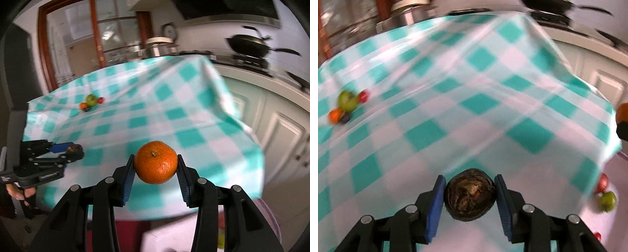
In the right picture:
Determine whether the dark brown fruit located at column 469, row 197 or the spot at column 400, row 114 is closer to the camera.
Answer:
Between the spot at column 400, row 114 and the dark brown fruit located at column 469, row 197, the nearer to the camera turns out to be the dark brown fruit located at column 469, row 197.
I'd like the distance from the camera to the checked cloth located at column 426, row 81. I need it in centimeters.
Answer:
The distance between the lens and the checked cloth located at column 426, row 81 is 38.0 centimeters.
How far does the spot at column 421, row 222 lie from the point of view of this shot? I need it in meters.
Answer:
The camera is separated from the spot at column 421, row 222 by 0.064 meters.
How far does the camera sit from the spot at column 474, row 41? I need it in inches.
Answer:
In camera coordinates, the spot at column 474, row 41 has a depth of 14.2 inches.
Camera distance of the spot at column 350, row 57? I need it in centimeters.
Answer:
From the lens, the spot at column 350, row 57 is about 34.4 centimeters away.
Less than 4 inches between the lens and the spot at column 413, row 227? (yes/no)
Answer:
yes
